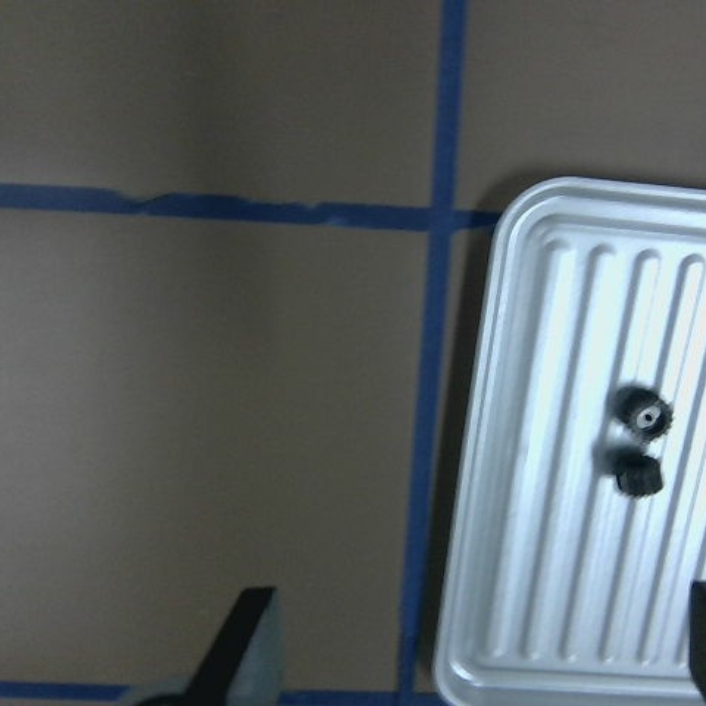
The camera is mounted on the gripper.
### Which side would I find the ribbed silver tray at <677, 553> on relative to my fingers, left or right?
Right.

### From the tips of the fingers, how far forward along the approach axis is the ribbed silver tray at <677, 553>? A rough figure will do.
About 169 millimeters.

